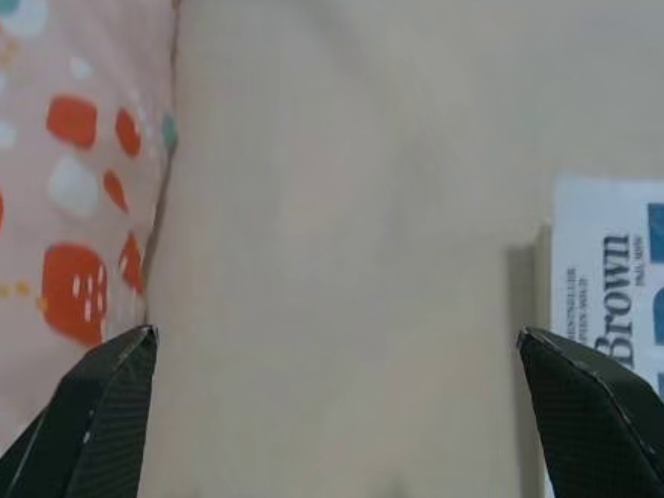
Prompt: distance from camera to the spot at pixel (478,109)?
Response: 0.36m

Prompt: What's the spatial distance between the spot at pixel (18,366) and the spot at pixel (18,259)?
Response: 0.05m

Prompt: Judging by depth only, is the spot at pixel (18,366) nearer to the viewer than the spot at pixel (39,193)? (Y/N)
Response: Y

